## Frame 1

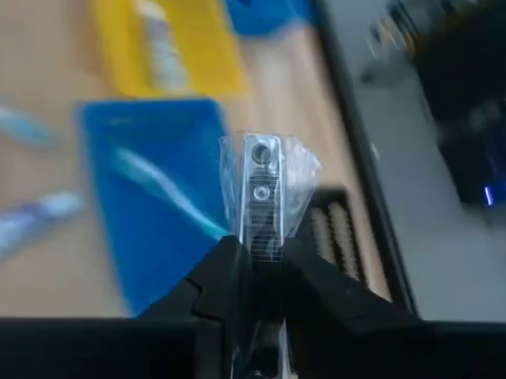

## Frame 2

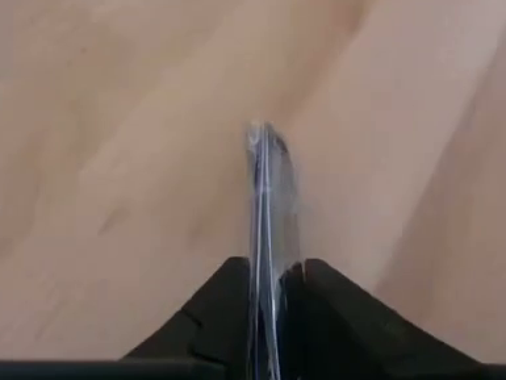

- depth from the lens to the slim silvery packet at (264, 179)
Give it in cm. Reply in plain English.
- It's roughly 11.4 cm from the lens.
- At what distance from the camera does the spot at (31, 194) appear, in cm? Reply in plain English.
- About 12.0 cm.
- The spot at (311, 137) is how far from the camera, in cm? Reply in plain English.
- 12.8 cm or so.
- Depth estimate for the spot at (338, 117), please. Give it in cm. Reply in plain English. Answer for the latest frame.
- The depth is 13.1 cm.
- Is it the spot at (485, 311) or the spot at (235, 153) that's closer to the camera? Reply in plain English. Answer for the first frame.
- The spot at (235, 153) sits closer.
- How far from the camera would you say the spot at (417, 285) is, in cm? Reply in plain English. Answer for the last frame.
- Depth: 10.7 cm.
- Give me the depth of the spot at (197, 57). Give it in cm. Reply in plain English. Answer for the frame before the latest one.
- Roughly 34.4 cm.
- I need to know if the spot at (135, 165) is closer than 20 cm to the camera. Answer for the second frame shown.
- Yes.
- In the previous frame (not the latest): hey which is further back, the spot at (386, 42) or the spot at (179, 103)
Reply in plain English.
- The spot at (386, 42) is deeper.
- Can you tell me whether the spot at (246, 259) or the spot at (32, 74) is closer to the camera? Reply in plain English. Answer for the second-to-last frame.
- The spot at (246, 259) is the nearer one.
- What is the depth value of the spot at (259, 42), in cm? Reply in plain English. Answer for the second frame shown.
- Somewhere near 14.6 cm.
